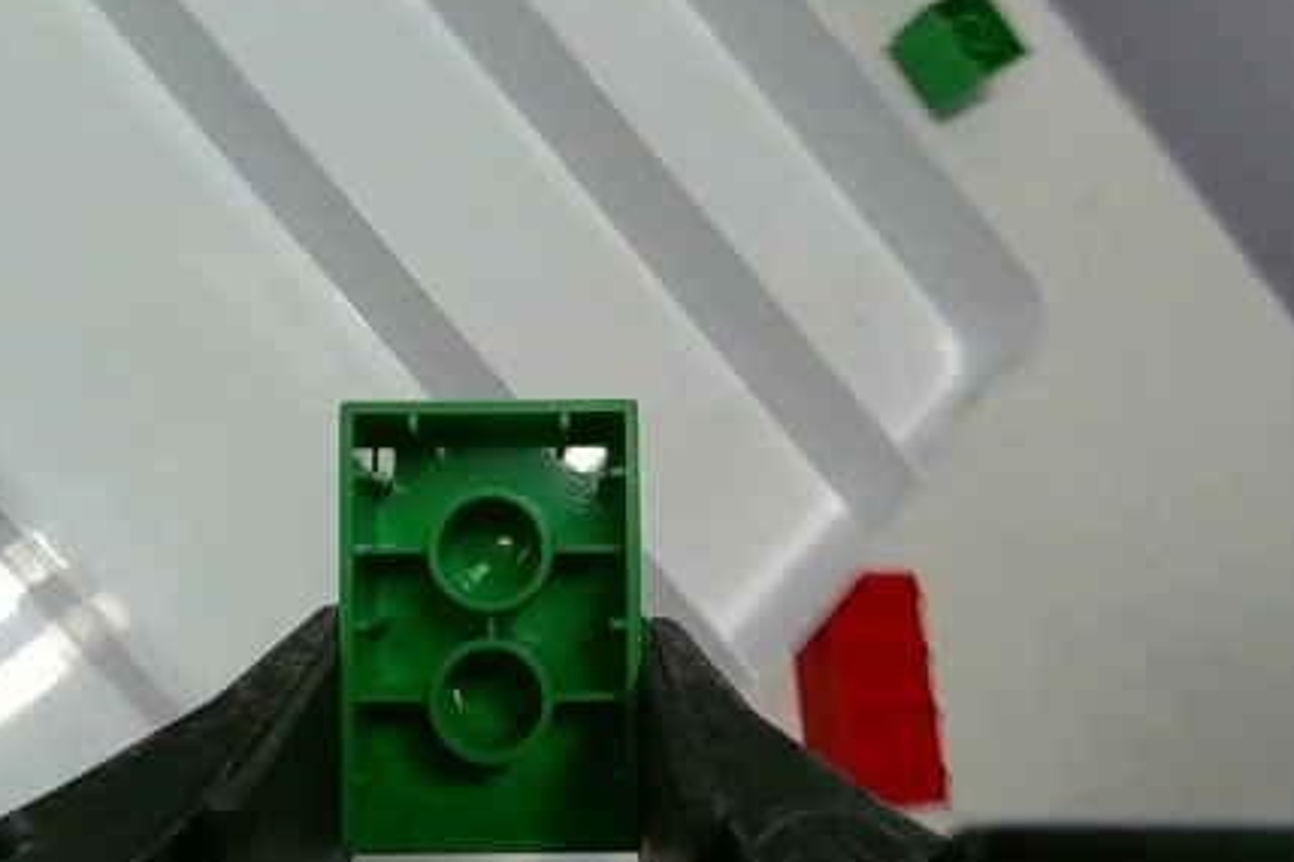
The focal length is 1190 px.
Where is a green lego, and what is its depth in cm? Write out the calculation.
Location: (494, 630)
Edge pixels: (491, 403), (491, 851)
Span in pixels = 851 - 403 = 448 px
Actual span ~ 5.1 cm
Distance from the camera = focal length * actual span / span in pixels = 1190 * 5.1 / 448 = 13.5 cm
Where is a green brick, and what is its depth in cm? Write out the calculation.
Location: (959, 40)
Edge pixels: (910, 83), (999, 16)
Span in pixels = sqrt((999 - 910)**2 + (83 - 16)**2) = 111 px
Actual span ~ 4.0 cm
Distance from the camera = focal length * actual span / span in pixels = 1190 * 4.0 / 111 = 42.9 cm
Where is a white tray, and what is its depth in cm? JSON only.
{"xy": [179, 110], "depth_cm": 29.0}
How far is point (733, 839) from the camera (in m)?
0.079
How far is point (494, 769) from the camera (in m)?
0.135
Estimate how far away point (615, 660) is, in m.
0.137
